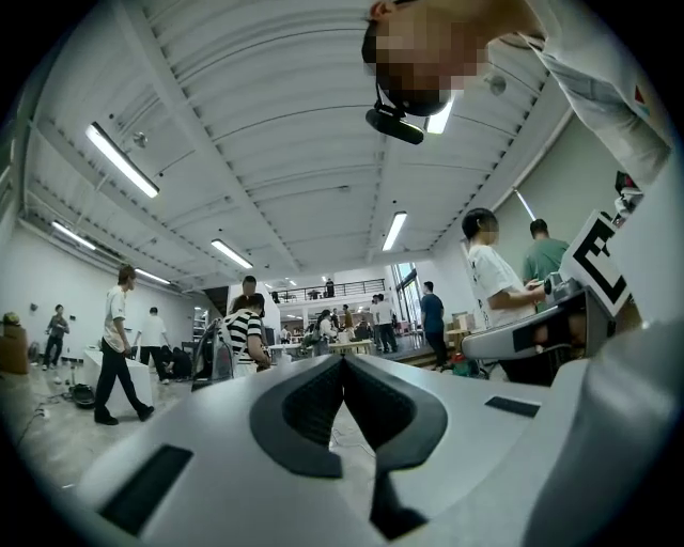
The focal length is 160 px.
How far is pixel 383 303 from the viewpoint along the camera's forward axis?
396.2cm

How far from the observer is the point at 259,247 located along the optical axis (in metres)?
3.235

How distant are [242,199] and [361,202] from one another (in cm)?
173.8

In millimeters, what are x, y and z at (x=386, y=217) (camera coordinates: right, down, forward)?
(792, -1048, 2791)

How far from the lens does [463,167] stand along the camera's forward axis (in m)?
1.759

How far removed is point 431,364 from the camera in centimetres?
300.1

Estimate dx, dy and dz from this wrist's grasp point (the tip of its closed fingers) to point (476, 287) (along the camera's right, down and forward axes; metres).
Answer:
(0.743, 0.019, 0.651)

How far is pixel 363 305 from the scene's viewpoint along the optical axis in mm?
4537

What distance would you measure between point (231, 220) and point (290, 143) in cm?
166.1

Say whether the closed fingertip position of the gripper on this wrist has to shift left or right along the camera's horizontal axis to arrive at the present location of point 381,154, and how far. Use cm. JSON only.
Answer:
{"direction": "right", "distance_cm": 44.5}

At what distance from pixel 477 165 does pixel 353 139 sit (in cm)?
188.3

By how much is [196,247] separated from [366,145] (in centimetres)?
371.6

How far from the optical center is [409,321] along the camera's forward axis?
4636 mm

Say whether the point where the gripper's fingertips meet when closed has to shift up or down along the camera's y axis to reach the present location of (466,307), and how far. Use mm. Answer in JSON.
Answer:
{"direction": "down", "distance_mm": 688}

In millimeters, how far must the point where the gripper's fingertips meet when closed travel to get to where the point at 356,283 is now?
4721

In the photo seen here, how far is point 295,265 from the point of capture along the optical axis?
13.209 ft

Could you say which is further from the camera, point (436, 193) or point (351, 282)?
point (351, 282)

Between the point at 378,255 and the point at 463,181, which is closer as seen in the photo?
the point at 463,181

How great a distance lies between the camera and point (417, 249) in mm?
4324

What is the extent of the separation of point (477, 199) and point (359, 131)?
2.517 m

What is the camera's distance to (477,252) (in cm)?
73.7

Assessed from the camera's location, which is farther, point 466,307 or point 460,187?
point 466,307

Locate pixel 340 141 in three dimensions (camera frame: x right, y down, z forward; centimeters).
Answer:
(-2.4, -143.5, 144.8)

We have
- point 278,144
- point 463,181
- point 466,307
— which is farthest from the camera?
point 466,307

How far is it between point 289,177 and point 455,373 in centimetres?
353.9

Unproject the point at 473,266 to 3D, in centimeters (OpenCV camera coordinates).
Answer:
(72.1, -4.7, 74.8)

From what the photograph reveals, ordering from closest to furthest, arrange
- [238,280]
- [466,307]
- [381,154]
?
[381,154] → [466,307] → [238,280]
